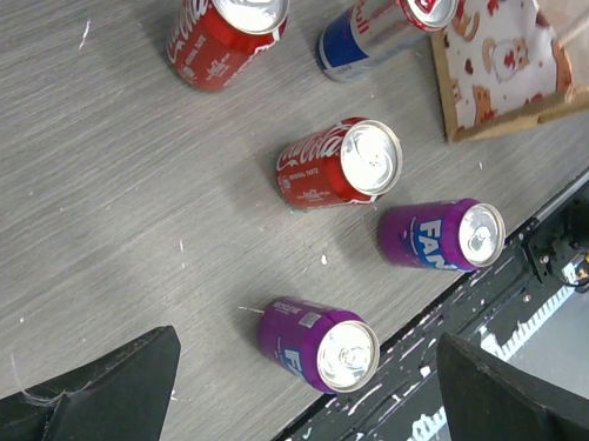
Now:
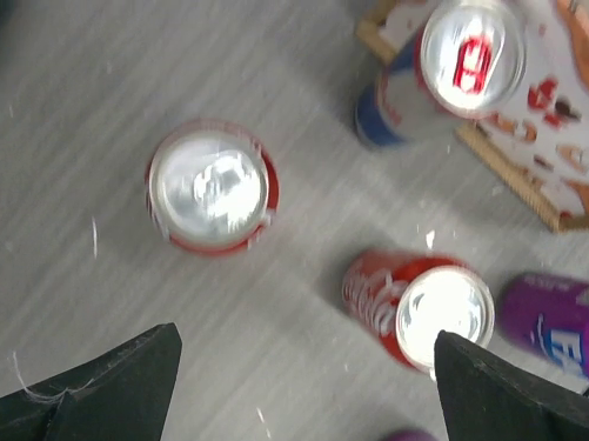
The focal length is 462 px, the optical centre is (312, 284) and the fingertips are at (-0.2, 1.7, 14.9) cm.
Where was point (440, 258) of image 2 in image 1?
[370, 118]
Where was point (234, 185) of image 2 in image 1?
out of view
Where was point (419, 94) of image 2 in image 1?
[393, 1]
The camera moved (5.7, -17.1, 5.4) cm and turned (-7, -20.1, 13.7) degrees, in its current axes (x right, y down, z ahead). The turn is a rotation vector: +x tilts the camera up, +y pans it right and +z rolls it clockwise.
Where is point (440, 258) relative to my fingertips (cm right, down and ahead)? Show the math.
In image 1: (370, 118)
Lens distortion: small
With the camera's turn undone = (370, 118) rotated by (7, 20.1, -13.7) degrees = (499, -2)
Disparity in y = -2 - 258 = -260 px
Pixels from centre = -2 - 284 = -286 px
Depth = (focal length × move down - pixels from centre × move ahead) / disparity = (462 × (-17.1) - (-286) × 5.4) / (-260) = (-7900.2 - (-1544.4)) / (-260) = -6355.8 / (-260) = 24.4 cm
Right of the camera = (x - centre x) × depth / focal length = (440 - 312) × 24.4 / 462 = 6.8 cm
Down from the camera = (y - centre y) × depth / focal length = (258 - 284) × 24.4 / 462 = -1.4 cm
Offset = (right, down, depth) - fingertips = (6.8, -1.4, 24.4) - (-0.2, 1.7, 14.9) = (7.0, -3.1, 9.5) cm
If I closed now, would that point be between the fingertips? no
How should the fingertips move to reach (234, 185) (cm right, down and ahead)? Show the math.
In image 1: out of view, so can't triangulate
Depth ≈ 21.5 cm
Right of the camera = (x - centre x) × depth / focal length = (234 - 312) × 21.5 / 462 = -3.6 cm
Down from the camera = (y - centre y) × depth / focal length = (185 - 284) × 21.5 / 462 = -4.6 cm
Offset = (right, down, depth) - fingertips = (-3.6, -4.6, 21.5) - (-0.2, 1.7, 14.9) = (-3.4, -6.3, 6.6) cm
If I closed now, would that point be between the fingertips? no
